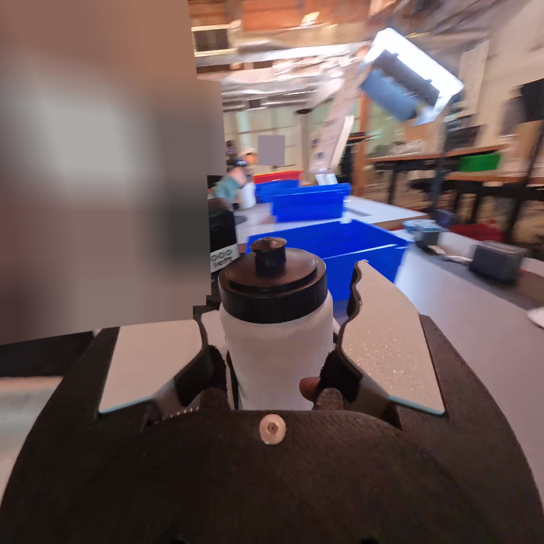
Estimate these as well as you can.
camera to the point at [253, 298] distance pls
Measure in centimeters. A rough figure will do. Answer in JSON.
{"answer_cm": 12}

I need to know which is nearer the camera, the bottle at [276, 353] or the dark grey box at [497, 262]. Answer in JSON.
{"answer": "bottle"}

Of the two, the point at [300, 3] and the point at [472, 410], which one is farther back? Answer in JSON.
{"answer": "point at [300, 3]"}

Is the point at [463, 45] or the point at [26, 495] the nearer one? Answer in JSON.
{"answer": "point at [26, 495]"}

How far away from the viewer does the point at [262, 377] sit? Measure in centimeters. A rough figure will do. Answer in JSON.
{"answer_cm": 14}

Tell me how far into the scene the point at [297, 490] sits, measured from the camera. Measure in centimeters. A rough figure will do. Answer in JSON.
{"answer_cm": 4}

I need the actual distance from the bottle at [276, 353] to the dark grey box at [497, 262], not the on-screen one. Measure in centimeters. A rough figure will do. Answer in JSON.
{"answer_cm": 53}

